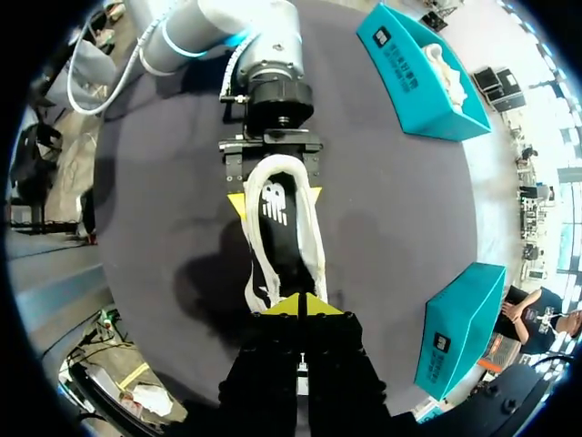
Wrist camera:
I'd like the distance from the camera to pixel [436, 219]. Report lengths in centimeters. 37.9 centimeters
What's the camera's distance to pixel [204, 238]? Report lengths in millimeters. 249 millimeters
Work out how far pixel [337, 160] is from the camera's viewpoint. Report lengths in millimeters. 304 millimeters
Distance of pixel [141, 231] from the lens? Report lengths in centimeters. 21.7 centimeters
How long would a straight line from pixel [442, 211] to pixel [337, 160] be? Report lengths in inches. 12.2 inches
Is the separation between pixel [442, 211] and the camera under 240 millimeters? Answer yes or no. no
